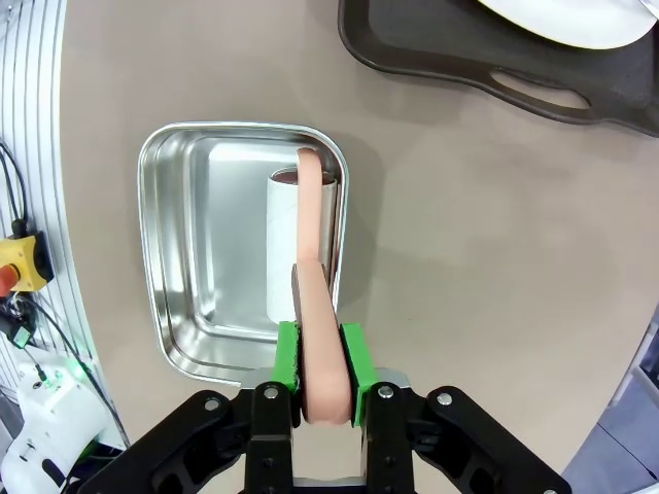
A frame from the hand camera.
[request] Depth estimate for point (115, 240), please. In cm, please.
[reply] approximately 28.1 centimeters
[request] Which one is more in the foreground, point (202, 357) or point (309, 443)?
[reply] point (202, 357)
[request] I'm trying to tell which is farther from the camera, point (491, 376) or point (393, 43).
[reply] point (491, 376)
[request] How far into the scene is point (638, 338), counting from the camera? In cm, please.
[reply] approximately 29.7 centimeters
[request] Tell me how far into the scene point (139, 71) sits, measured from the camera. In cm, please.
[reply] approximately 23.0 centimeters
[request] What is the distance between point (115, 240) and point (491, 376), measured point to point? In cm, please.
[reply] approximately 35.8 centimeters
